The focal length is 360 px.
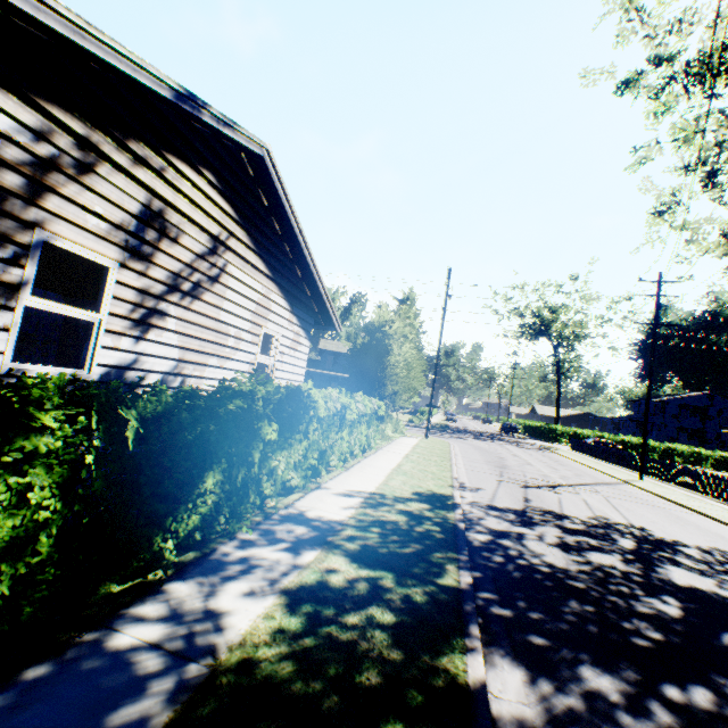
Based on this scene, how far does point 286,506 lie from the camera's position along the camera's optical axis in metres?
6.71

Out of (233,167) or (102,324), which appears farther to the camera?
(233,167)

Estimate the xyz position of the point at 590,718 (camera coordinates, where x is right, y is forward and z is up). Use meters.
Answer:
(1.90, 3.05, -2.97)

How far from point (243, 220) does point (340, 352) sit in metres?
45.7

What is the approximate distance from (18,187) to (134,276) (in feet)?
5.23

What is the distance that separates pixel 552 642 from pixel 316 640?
269 cm

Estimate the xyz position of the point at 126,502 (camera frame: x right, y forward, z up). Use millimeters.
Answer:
(-2389, 3666, -1392)

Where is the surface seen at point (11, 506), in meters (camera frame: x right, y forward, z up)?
(-2.59, 2.68, -1.05)

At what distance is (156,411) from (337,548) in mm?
3190

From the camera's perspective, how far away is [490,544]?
267 inches

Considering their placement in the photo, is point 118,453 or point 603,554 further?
point 603,554

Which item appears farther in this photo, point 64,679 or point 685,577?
point 685,577

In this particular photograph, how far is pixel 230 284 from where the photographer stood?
24.2 feet

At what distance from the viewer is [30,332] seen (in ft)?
42.3

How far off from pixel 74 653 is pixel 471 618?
367 centimetres

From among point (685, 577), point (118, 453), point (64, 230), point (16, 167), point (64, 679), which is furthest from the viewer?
point (685, 577)

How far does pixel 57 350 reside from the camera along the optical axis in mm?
13852

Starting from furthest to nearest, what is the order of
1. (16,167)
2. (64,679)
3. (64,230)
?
(64,230) → (16,167) → (64,679)

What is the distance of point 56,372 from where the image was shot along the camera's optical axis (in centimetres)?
435

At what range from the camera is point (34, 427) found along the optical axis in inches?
113

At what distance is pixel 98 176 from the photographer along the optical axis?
14.9ft

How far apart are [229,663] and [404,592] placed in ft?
7.18

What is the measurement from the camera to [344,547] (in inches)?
210
